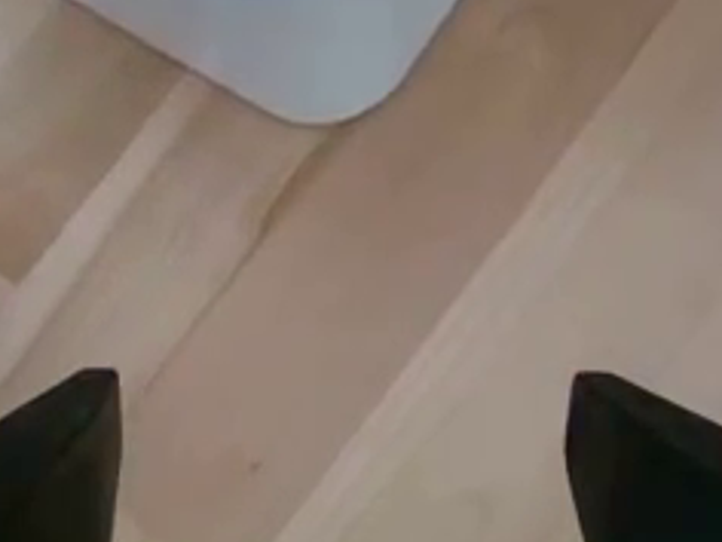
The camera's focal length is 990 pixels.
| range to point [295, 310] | 25 cm. |
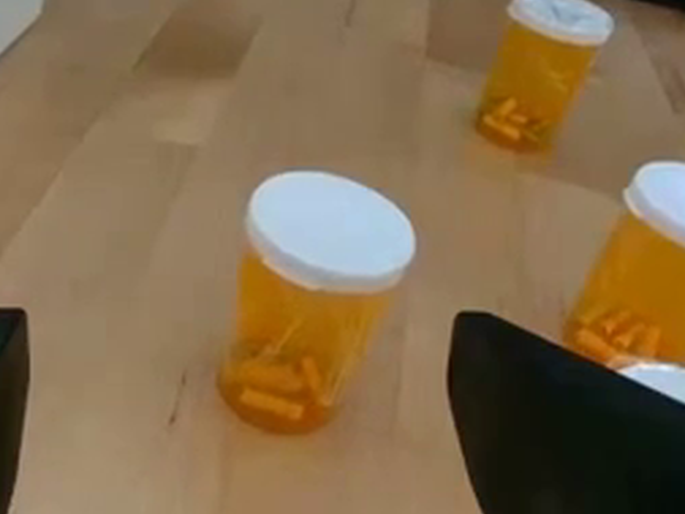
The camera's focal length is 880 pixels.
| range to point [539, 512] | 9 cm. |
